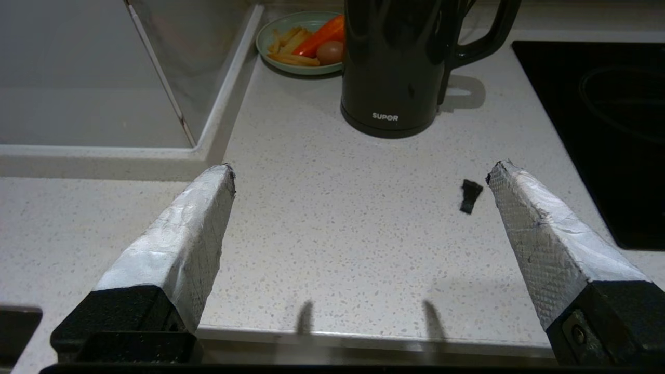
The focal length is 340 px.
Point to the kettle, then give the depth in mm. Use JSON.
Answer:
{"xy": [394, 63], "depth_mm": 375}

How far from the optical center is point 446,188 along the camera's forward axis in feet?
1.348

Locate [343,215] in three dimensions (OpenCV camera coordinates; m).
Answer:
(0.011, 0.028, 0.389)

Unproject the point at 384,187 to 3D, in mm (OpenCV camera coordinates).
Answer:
(62, -5, 414)

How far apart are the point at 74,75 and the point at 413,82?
35.3 centimetres

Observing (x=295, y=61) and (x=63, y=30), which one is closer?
(x=63, y=30)

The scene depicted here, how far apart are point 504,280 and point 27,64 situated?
508 millimetres

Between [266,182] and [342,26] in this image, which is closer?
[266,182]

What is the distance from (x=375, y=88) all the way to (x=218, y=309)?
11.84 inches

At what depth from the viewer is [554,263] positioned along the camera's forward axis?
0.291 feet

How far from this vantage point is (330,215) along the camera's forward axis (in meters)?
0.389

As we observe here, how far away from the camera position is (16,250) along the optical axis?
1.188ft

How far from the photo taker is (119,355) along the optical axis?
0.204 ft

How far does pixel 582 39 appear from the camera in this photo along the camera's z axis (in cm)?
61.4

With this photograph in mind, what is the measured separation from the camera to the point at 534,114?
1.614 ft

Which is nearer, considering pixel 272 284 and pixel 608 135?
pixel 272 284

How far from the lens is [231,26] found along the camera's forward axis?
20.75 inches
